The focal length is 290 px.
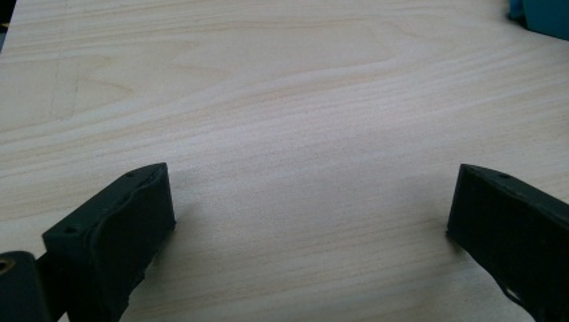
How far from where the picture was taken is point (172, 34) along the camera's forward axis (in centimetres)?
14.0

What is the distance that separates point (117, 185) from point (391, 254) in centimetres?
8.3

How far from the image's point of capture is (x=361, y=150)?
111 millimetres

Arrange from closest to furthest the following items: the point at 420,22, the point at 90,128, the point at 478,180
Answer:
the point at 478,180 < the point at 90,128 < the point at 420,22

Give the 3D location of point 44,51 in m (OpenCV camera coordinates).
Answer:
(-0.114, -0.052, 0.137)

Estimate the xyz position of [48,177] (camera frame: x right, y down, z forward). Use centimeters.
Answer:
(-8.8, 0.6, 10.8)

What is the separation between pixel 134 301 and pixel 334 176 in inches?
3.03

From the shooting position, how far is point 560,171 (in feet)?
0.346

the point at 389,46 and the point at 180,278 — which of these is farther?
the point at 389,46

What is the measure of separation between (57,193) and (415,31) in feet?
0.546

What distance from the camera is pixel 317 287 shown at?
90mm

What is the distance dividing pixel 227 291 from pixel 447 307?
0.067 meters

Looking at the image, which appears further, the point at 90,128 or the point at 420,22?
the point at 420,22

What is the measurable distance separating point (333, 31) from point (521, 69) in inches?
3.33

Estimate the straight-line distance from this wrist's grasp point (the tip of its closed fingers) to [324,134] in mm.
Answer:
19

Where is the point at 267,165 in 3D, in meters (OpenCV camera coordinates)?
(-0.006, 0.002, 0.109)

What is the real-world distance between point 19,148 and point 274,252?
4.29 inches

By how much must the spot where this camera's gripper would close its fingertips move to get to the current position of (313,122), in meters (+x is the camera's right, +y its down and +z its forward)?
(0.002, -0.023, 0.003)

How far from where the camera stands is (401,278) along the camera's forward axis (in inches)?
3.58

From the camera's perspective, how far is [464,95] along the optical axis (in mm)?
121

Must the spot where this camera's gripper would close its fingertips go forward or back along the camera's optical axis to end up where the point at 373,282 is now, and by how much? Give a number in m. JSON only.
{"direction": "back", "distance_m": 0.023}

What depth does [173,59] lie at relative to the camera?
133mm

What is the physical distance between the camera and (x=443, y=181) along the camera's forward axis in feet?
0.343

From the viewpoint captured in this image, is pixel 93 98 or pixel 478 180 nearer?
pixel 478 180

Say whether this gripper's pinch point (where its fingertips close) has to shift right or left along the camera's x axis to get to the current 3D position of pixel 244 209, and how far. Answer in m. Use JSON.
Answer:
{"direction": "left", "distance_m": 0.023}

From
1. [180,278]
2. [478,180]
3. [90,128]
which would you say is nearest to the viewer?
[478,180]

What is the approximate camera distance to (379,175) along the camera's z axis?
106 millimetres
